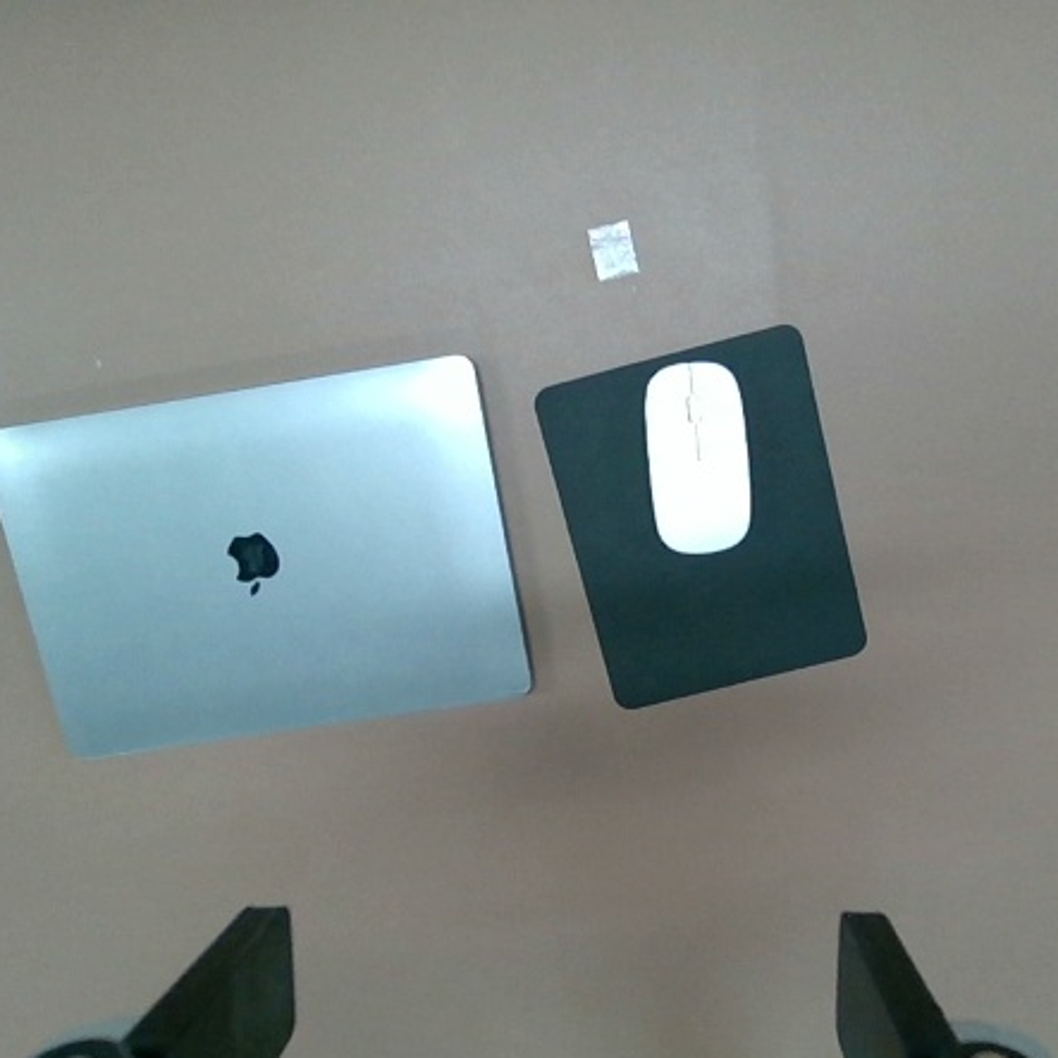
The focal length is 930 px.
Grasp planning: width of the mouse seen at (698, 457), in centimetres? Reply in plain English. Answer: To grasp the mouse seen at (698, 457), the gripper must open about 6.0 cm.
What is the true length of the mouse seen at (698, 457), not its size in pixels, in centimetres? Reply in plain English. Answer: The longest visible dimension of the mouse seen at (698, 457) is 11.3 cm.
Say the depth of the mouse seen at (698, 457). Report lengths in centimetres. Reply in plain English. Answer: Judging by eye, the mouse seen at (698, 457) is 55.6 cm from the camera.
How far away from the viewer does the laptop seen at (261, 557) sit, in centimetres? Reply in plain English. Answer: In this image, the depth of the laptop seen at (261, 557) is roughly 56.1 cm.
